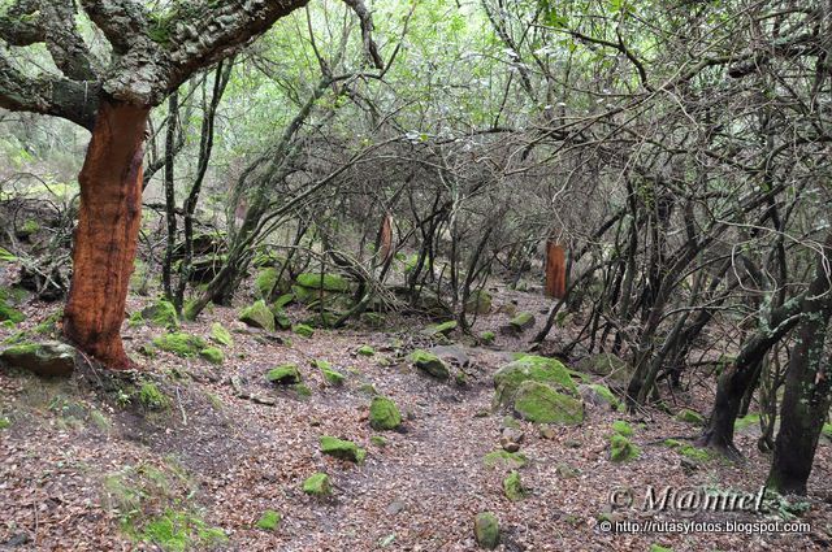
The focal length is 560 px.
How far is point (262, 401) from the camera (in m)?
6.189
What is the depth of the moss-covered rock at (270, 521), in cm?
425.0
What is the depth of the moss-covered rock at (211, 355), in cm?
654.3
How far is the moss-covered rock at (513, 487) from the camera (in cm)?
530.9
